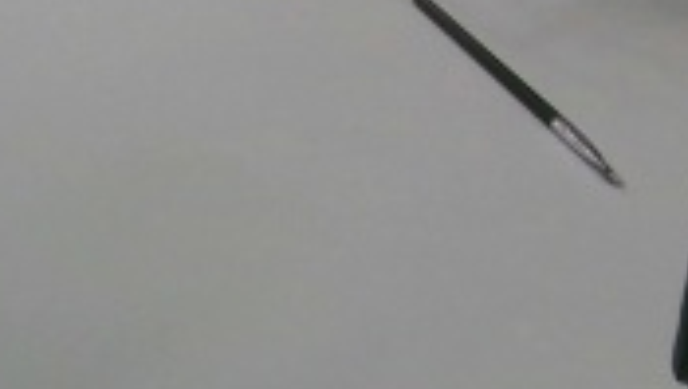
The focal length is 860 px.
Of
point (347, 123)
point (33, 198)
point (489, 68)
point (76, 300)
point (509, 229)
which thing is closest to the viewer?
point (76, 300)

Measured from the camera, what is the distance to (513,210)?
0.291 metres

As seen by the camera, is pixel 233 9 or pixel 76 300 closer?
pixel 76 300

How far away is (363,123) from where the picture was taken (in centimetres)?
31.9

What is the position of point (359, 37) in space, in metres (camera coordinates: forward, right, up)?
(0.375, 0.006, 0.068)

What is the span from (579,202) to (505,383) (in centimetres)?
9.3

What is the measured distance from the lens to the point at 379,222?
0.274 metres

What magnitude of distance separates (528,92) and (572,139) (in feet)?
0.099

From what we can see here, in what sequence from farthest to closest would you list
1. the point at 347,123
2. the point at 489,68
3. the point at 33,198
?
the point at 489,68 > the point at 347,123 > the point at 33,198

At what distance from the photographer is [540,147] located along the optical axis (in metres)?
0.325

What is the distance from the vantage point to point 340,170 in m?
0.292

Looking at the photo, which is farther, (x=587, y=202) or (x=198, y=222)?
(x=587, y=202)

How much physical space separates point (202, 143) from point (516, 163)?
111mm

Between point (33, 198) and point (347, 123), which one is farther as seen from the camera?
point (347, 123)

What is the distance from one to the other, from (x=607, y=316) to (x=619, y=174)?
77 mm

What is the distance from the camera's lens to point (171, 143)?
0.289 meters

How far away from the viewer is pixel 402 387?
8.77 inches

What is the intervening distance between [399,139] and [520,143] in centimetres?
4.6

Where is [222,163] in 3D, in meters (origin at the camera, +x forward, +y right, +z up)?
(0.285, -0.041, 0.011)

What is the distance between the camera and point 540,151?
1.062 feet

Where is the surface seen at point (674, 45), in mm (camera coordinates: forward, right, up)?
(415, 146, 68)

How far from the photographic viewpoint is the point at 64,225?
0.807 feet

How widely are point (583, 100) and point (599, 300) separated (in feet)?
0.392
